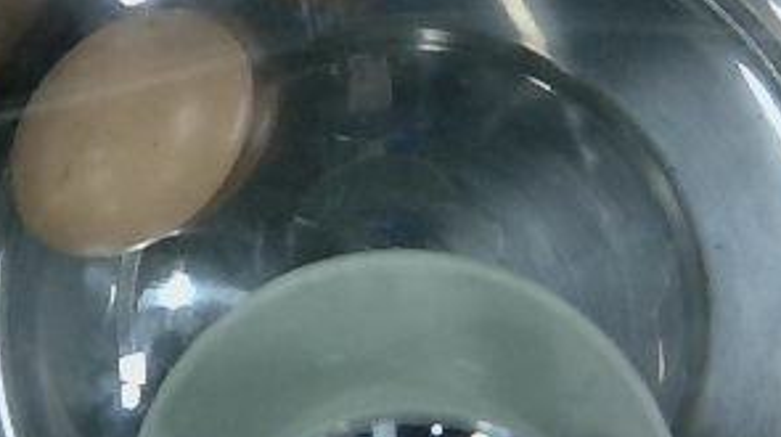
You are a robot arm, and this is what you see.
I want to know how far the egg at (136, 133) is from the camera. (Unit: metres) I'd say 0.258 metres.
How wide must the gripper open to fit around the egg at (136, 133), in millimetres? Somewhere near 59 millimetres.
